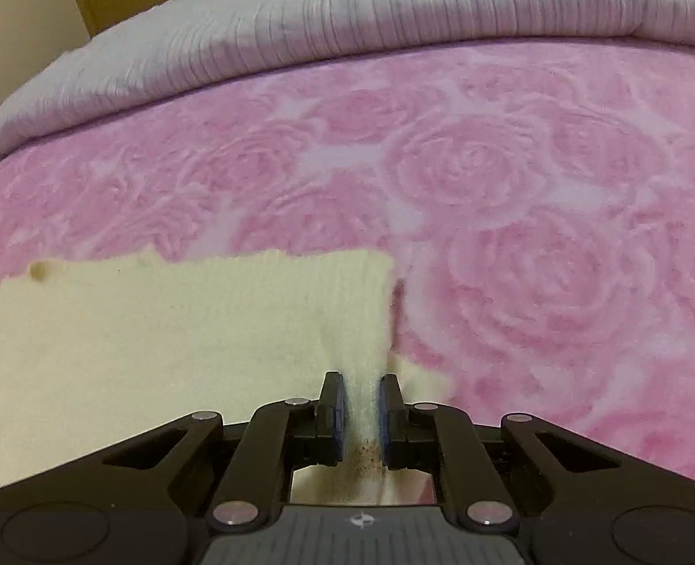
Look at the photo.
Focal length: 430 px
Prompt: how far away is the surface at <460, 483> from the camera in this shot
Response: 6.3 cm.

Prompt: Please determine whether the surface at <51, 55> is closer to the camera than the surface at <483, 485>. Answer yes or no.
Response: No.

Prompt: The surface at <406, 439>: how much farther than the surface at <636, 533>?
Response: 4.6 cm.

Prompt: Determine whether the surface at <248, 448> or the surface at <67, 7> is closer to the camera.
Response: The surface at <248, 448>.

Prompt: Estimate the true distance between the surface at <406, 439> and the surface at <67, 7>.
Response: 259.1 cm.

